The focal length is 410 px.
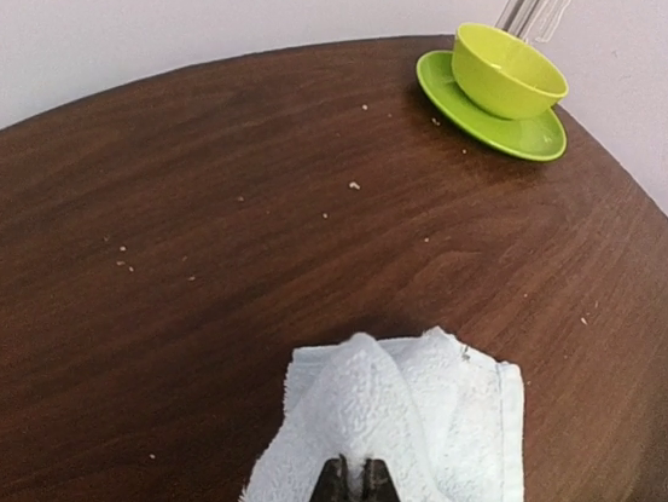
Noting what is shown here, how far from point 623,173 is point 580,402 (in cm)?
29.8

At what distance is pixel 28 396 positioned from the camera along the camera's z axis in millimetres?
135

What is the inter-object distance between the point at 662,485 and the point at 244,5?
0.446 meters

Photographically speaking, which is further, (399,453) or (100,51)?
(100,51)

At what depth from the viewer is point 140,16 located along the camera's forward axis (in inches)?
8.91

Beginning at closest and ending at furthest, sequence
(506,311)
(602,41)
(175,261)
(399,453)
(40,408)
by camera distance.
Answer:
(399,453), (40,408), (175,261), (506,311), (602,41)

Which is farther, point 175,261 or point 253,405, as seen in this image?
point 175,261

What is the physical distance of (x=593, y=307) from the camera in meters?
0.236

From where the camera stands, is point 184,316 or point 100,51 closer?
point 184,316

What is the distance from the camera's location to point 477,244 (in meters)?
0.241

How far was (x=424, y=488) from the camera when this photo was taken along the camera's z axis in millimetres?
102

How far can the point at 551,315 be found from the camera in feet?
0.731

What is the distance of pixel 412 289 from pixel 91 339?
0.160 m

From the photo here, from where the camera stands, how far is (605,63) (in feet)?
1.282

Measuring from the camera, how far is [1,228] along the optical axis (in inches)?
6.82

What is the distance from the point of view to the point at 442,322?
203 millimetres

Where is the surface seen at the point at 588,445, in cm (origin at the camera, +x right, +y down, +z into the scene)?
(14.2, 10.8, 17.7)

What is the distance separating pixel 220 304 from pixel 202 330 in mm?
16

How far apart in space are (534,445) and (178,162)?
250 mm

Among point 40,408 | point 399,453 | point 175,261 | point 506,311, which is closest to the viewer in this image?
point 399,453

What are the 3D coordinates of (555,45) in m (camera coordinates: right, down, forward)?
(0.287, -0.274, 0.435)

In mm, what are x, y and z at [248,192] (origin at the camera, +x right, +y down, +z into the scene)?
(-48, -32, 223)

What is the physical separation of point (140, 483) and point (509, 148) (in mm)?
310
